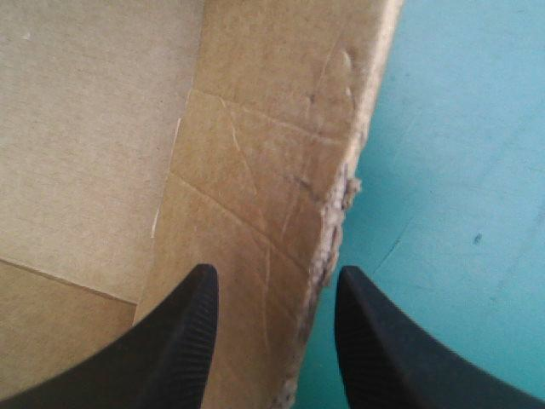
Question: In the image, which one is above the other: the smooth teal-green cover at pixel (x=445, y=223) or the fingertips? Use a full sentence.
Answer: The smooth teal-green cover at pixel (x=445, y=223) appears above the fingertips in the image.

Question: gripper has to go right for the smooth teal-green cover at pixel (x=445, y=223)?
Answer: Yes

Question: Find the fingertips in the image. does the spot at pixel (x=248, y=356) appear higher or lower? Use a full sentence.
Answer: In the image, the spot at pixel (x=248, y=356) appears lower than the fingertips.

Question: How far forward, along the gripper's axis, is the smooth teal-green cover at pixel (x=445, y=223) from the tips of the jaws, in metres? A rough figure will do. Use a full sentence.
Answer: The along-axis distance from the fingertips to the smooth teal-green cover at pixel (x=445, y=223) works out to 0.09 m.

